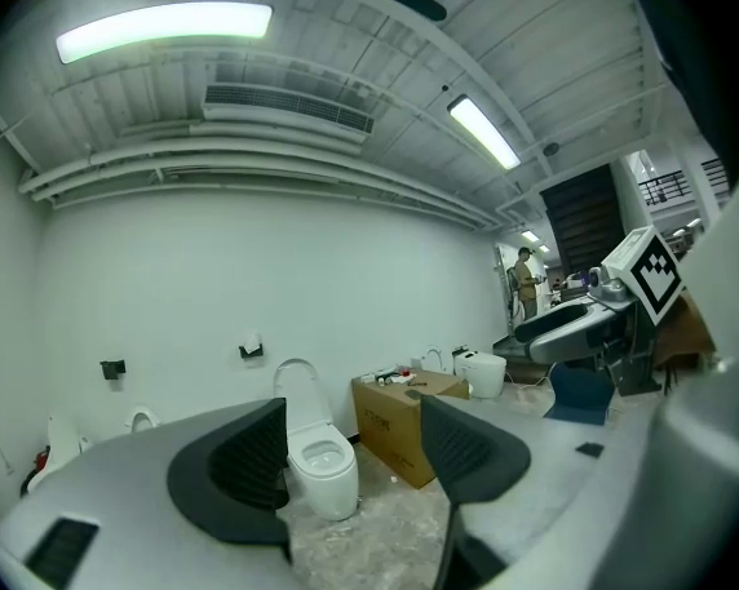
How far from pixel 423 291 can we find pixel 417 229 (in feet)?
2.902

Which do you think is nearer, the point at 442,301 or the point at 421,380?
the point at 421,380

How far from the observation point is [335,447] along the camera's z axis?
1082 millimetres

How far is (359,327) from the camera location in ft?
6.144

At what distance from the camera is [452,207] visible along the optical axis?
263.3 cm

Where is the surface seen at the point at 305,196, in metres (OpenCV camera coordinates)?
(-0.637, -1.007, 1.820)

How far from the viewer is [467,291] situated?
3.028 m

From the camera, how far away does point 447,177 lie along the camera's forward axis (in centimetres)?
251.7

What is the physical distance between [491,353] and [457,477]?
3953mm

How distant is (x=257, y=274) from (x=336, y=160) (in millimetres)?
1185

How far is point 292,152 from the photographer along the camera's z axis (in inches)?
51.27

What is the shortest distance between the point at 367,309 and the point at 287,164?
1.514m

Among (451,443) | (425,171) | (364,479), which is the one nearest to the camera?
(451,443)

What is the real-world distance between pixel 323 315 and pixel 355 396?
811mm

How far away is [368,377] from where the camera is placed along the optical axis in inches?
63.72

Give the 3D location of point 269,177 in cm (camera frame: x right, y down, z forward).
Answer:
(-94.7, -115.2, 160.4)

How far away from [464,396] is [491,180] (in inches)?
119.91

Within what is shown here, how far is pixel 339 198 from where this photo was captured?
2025 mm

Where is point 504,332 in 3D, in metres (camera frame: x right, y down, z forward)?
(2.861, 0.760, 3.673)

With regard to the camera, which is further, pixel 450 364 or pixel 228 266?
pixel 450 364

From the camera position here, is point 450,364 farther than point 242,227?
Yes

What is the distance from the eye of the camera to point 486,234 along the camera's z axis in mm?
3952

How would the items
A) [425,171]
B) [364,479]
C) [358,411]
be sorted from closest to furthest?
[364,479]
[358,411]
[425,171]
